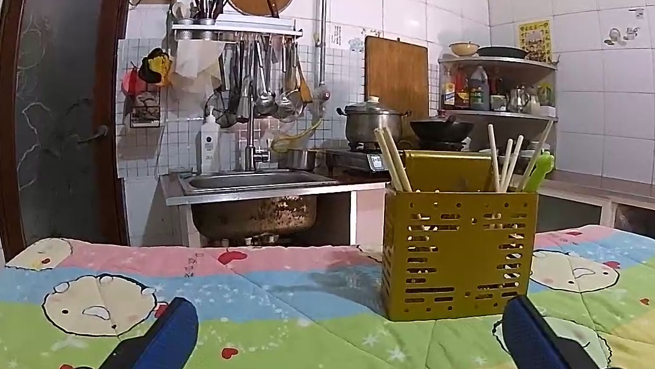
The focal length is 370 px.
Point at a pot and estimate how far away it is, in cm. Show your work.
Pixel: (366, 116)
Endpoints: (345, 131), (400, 113)
Apparent size = sqrt((400 - 345)^2 + (131 - 113)^2) = 58 px
Physical size: about 24.5 cm
Depth = focal length * physical size / apparent size = 370 * 24.5 / 58 = 156.3 cm
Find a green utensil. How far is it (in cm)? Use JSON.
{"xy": [546, 162], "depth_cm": 33.1}
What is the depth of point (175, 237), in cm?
133.2
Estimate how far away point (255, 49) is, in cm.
150.6
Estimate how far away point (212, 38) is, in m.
1.399
